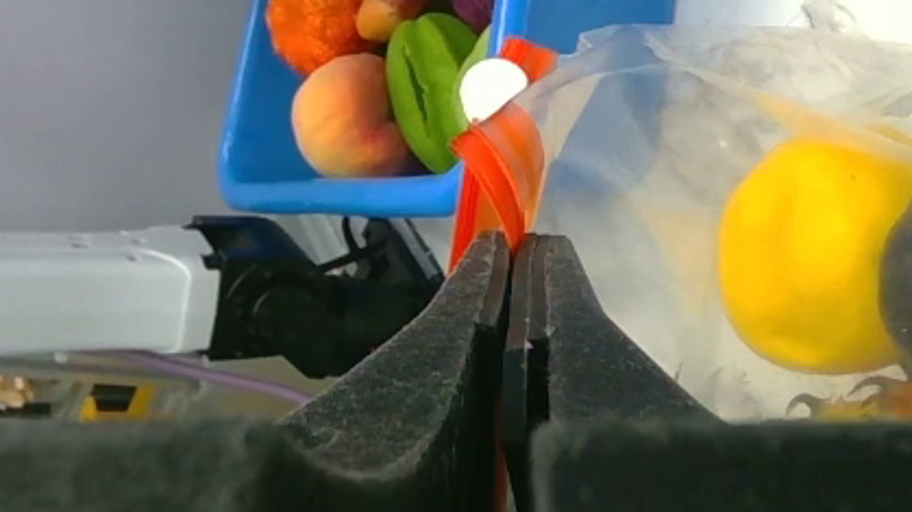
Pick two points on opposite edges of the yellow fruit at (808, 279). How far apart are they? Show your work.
Actual size ≈ 6.1 cm
Edge pixels: (792, 366), (834, 144)
Apparent size = √((834 − 792)² + (366 − 144)²) = 226 px
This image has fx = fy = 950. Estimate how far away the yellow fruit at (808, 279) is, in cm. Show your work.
Distance = focal length × actual size ÷ apparent size = 950 × 6.1 ÷ 226 = 25.6 cm
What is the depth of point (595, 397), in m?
0.082
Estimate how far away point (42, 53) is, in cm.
70.5
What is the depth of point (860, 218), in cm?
23.8
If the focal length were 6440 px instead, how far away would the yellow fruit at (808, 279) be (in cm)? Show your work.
Distance = focal length × actual size ÷ apparent size = 6440 × 6.1 ÷ 226 = 173.8 cm
